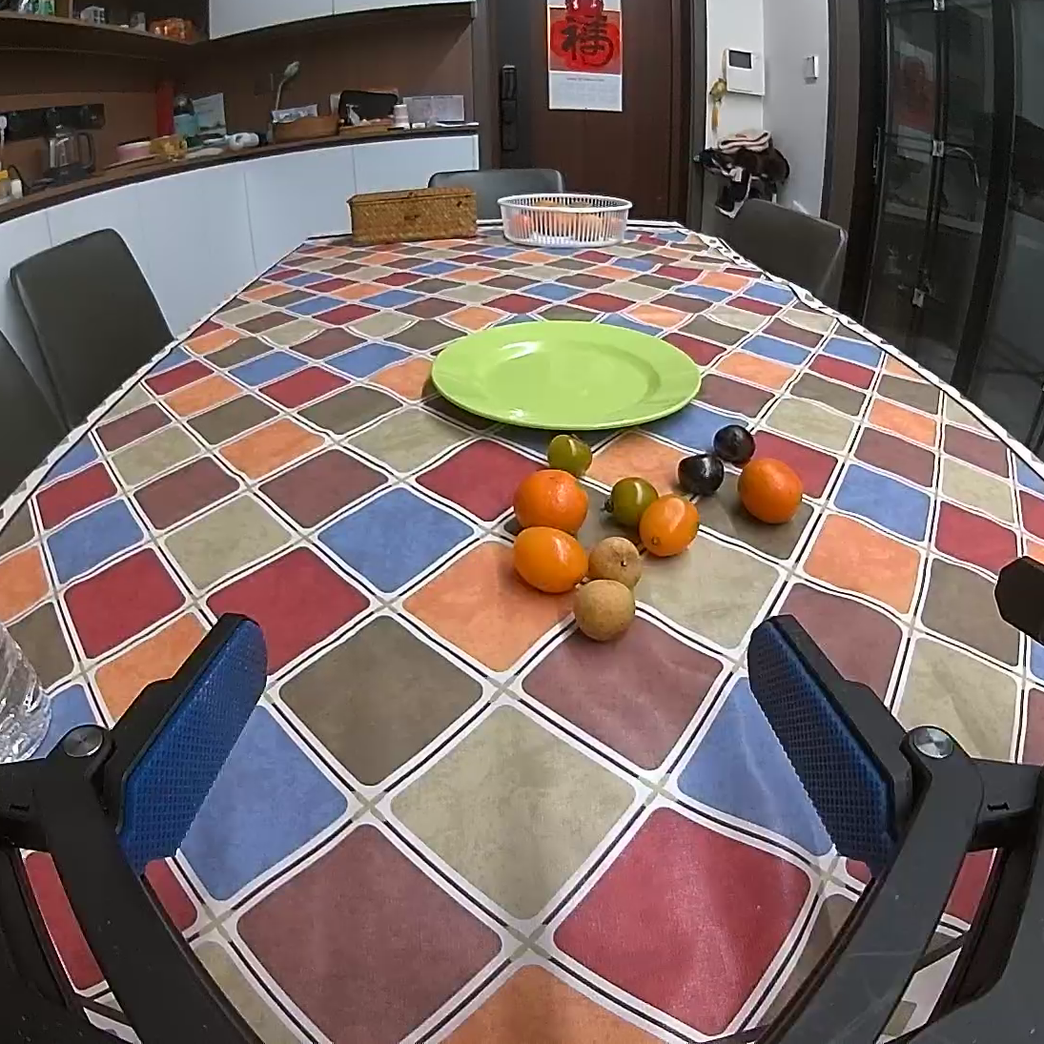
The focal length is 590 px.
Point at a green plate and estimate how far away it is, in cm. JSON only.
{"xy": [538, 375], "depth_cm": 49.5}
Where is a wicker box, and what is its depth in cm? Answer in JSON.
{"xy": [420, 211], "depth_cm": 107.5}
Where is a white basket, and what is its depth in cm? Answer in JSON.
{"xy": [569, 219], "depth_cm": 99.6}
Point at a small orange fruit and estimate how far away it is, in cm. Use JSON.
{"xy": [669, 525], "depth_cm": 28.9}
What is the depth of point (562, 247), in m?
1.01
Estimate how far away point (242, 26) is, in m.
1.56
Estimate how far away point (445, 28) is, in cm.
187.8
